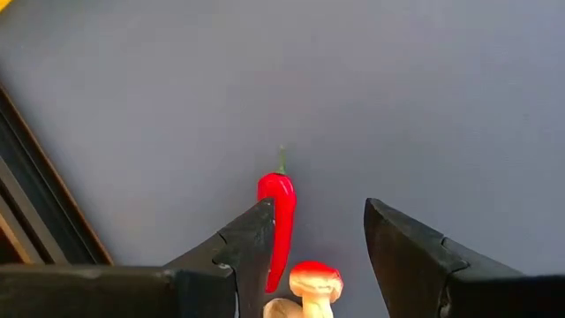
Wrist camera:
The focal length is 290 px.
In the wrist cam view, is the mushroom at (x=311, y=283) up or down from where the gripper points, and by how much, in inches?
Down 1.6 inches
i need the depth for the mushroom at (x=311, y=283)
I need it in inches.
5.1 inches
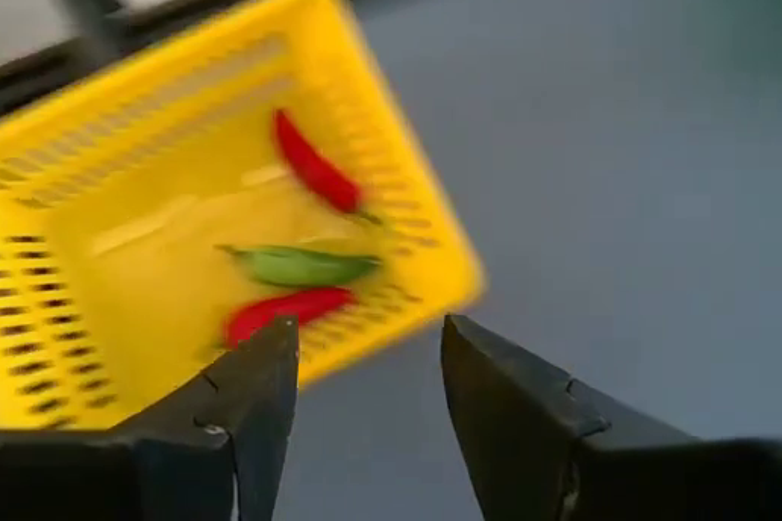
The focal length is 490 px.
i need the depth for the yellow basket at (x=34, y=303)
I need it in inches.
7.3 inches
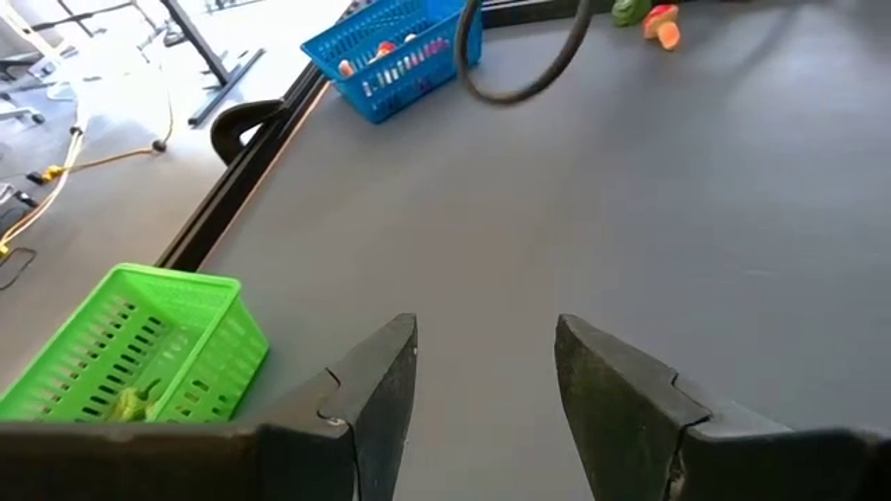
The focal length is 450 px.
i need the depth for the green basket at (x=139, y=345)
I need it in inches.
11.8 inches
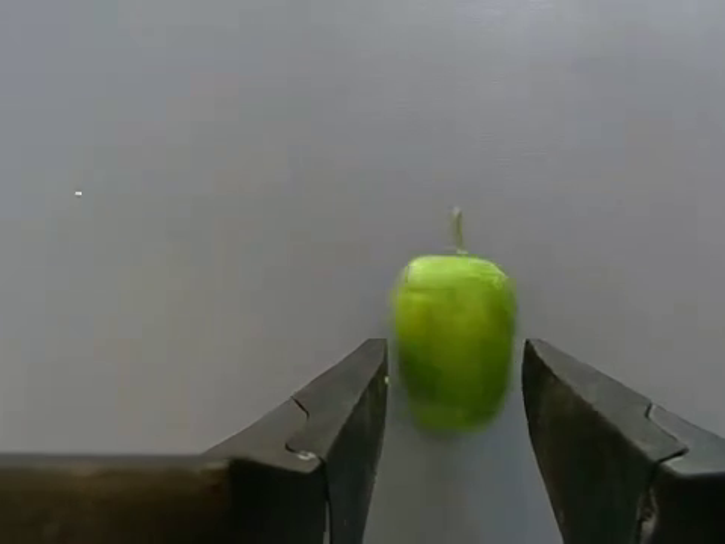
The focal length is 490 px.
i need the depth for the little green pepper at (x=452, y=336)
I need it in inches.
4.4 inches
